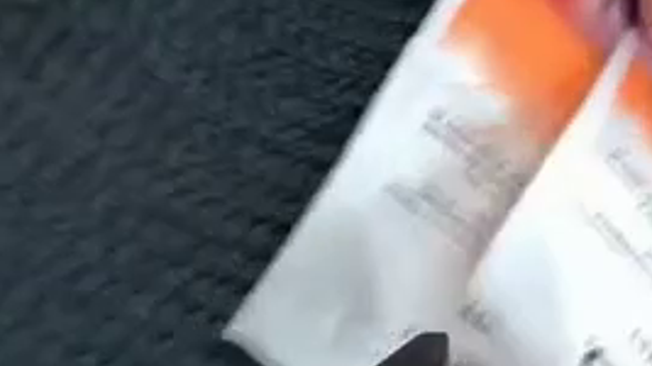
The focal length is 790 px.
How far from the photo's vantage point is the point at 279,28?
13.0 cm

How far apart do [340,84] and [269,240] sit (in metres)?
0.03

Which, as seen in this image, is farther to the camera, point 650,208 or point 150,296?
point 650,208

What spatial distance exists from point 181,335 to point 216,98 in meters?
0.04

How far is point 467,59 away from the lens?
13.3cm

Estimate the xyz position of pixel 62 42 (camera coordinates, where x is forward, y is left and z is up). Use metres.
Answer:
(0.118, 0.035, 0.019)

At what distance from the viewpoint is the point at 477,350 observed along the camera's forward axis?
0.414 ft

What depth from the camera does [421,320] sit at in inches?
4.85

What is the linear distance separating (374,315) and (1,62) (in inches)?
2.44

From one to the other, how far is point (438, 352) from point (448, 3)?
0.06 m

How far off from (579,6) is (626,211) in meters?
0.04

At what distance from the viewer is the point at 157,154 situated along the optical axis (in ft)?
0.39

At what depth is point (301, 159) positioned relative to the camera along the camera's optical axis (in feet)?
0.42

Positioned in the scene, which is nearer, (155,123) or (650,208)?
(155,123)

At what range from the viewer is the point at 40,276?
113 mm

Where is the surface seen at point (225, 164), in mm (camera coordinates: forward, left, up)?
(123, 14, 3)

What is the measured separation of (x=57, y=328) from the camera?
0.11 metres

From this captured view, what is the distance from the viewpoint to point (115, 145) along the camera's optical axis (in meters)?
0.12

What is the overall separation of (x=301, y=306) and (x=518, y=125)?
5.0 centimetres

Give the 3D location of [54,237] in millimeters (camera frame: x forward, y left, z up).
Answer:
(114, 36, -8)

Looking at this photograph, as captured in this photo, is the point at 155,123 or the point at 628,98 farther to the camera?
the point at 628,98
